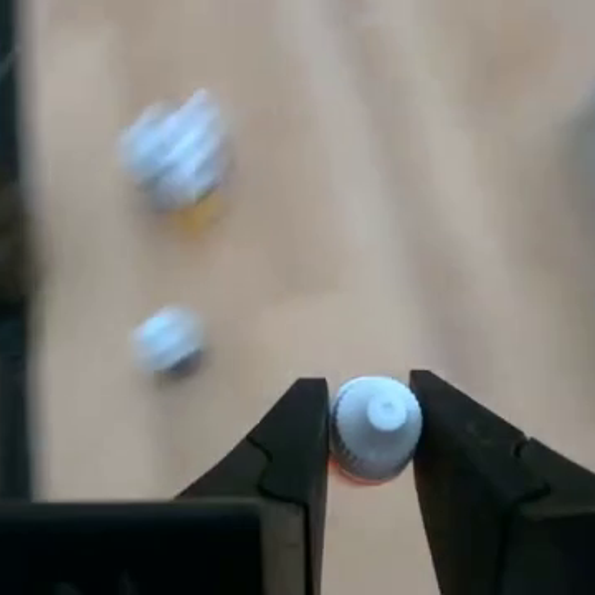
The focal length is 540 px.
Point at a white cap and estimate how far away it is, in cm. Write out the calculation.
Pixel: (376, 415)
Endpoints: (376, 377), (376, 481)
Span in the image = 481 - 377 = 104 px
True span ≈ 1.8 cm
Distance = focal length · true span / span in the image = 540 · 1.8 / 104 = 9.3 cm
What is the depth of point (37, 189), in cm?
24.5
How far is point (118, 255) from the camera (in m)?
0.237
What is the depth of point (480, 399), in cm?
23.0
